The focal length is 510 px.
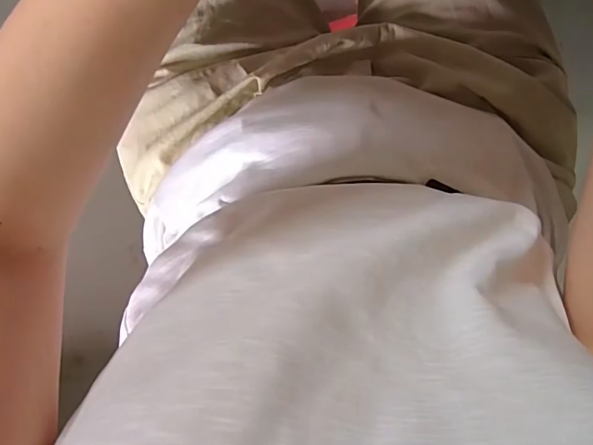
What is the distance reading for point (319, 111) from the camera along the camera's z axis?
0.972ft

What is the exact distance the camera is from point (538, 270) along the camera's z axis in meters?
0.266

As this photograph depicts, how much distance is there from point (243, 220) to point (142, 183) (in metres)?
0.185

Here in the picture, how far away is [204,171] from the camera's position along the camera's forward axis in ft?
1.041

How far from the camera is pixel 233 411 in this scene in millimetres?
135

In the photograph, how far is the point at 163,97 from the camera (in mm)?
365

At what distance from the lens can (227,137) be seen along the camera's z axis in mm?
312

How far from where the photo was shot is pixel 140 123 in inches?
14.83

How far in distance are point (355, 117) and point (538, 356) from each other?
176mm

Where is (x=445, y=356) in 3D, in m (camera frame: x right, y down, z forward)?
(0.052, 0.046, 0.170)

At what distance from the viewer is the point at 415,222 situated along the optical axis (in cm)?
21.3

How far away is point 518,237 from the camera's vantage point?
0.779ft

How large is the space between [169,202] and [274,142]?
0.086 m

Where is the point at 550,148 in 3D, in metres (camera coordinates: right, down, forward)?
(0.186, -0.059, 0.343)

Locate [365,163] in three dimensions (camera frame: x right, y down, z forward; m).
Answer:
(0.039, -0.034, 0.287)
